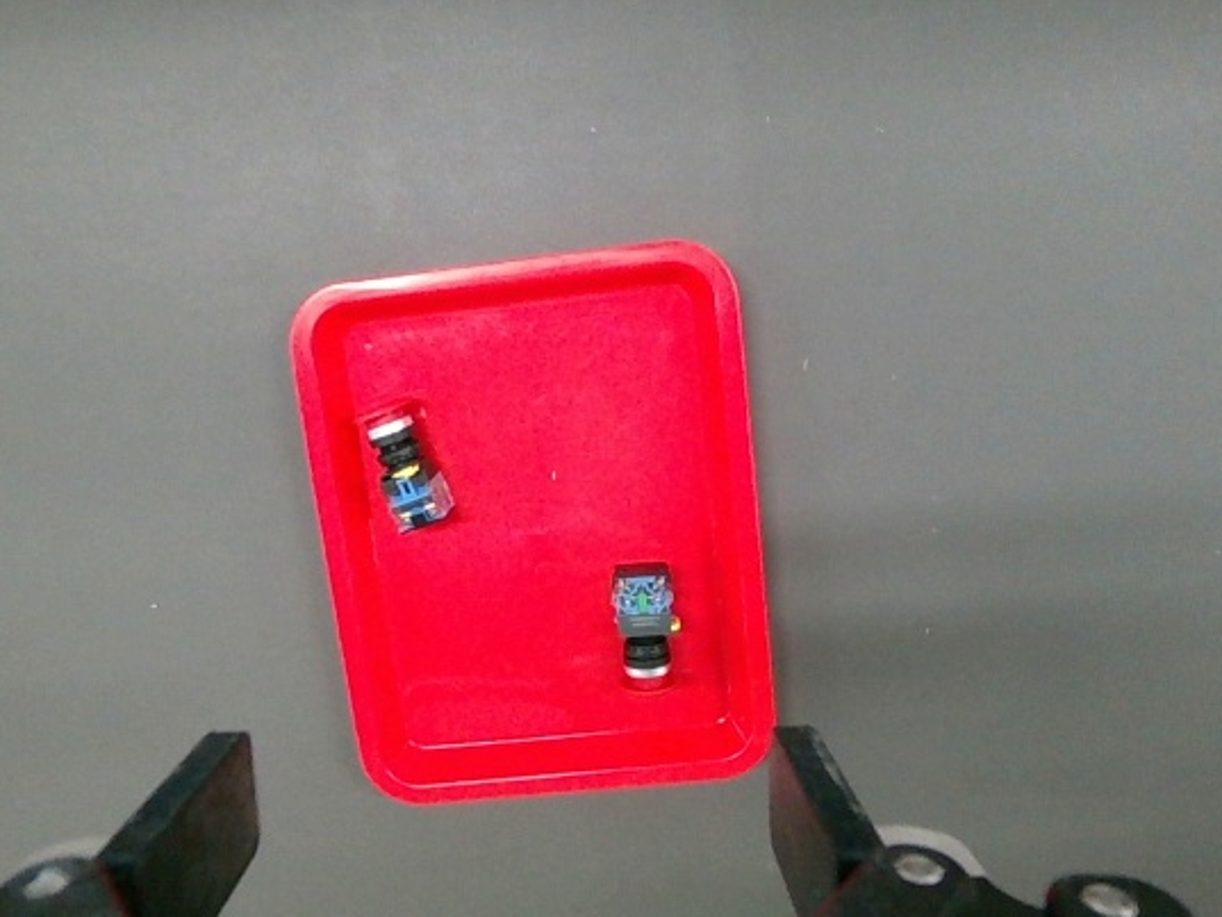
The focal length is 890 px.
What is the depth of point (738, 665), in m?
0.557
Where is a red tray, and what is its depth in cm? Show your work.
Location: (572, 385)
Edge pixels: (509, 263), (564, 788)
Size in pixels = sqrt((564 - 509)^2 + (788 - 263)^2) = 528 px
Real size ≈ 33.0 cm
Depth = focal length * real size / size in pixels = 890 * 33.0 / 528 = 55.6 cm
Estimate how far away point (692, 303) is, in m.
0.533
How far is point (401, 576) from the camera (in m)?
0.571
